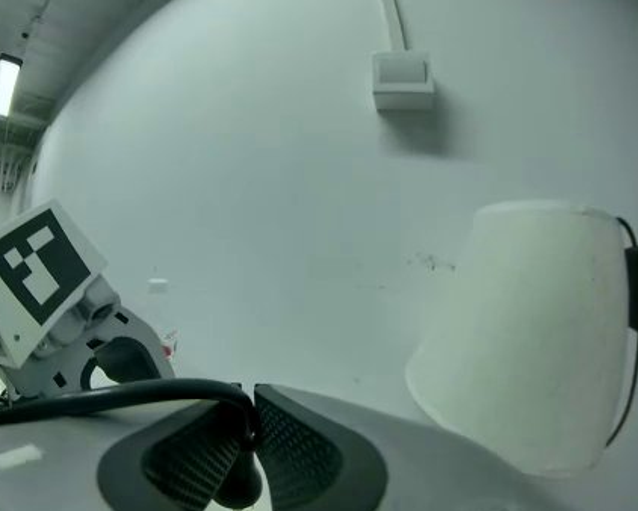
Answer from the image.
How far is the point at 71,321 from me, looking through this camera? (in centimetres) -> 8.5 centimetres
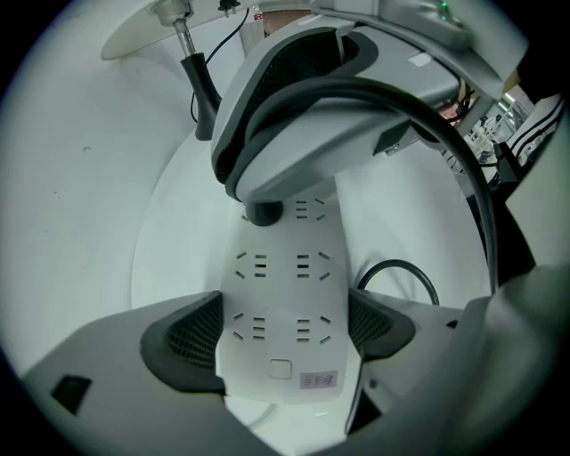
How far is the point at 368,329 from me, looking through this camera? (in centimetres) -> 6.1 centimetres
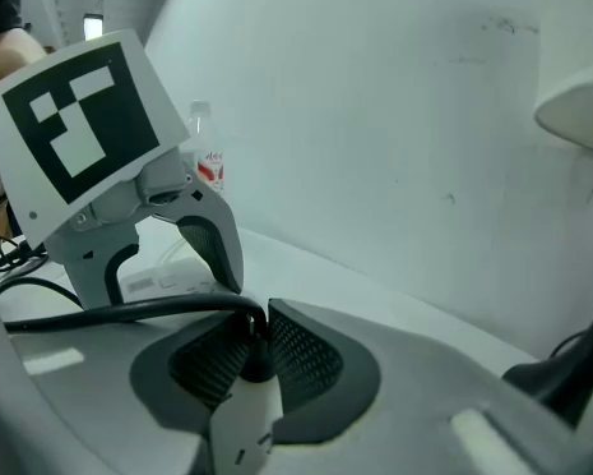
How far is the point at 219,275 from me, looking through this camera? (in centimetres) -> 16.8 centimetres
